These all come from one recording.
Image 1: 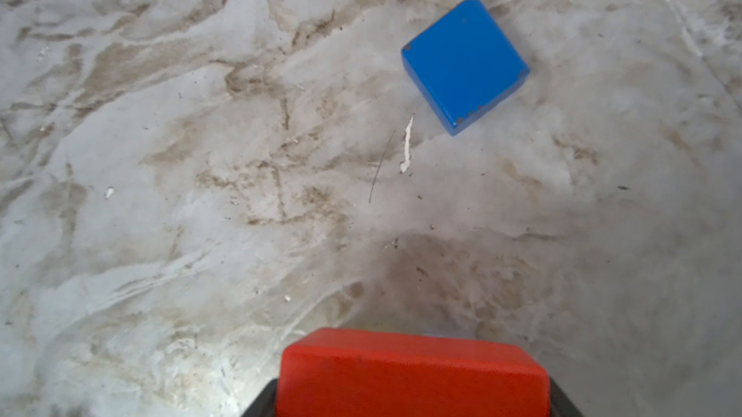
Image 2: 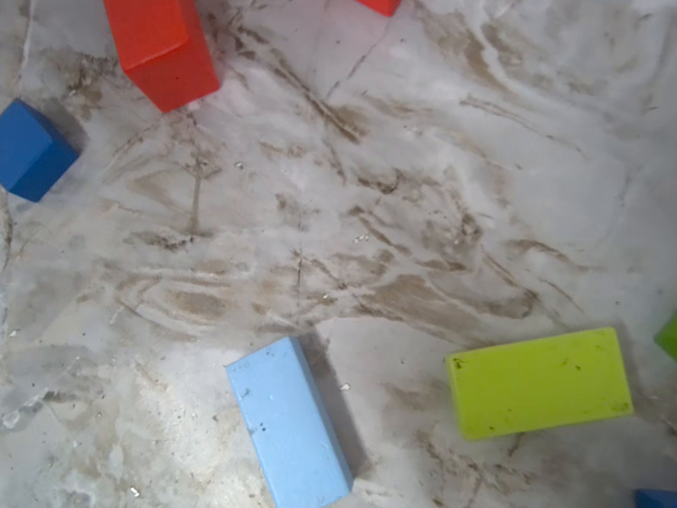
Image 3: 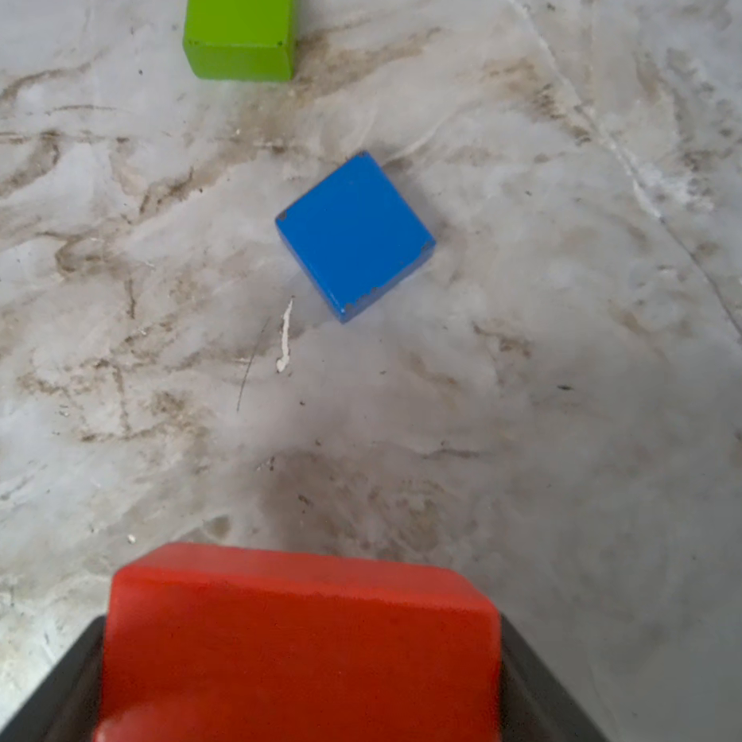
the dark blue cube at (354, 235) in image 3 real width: 0.03 meters
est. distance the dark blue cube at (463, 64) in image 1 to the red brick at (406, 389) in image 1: 0.09 meters
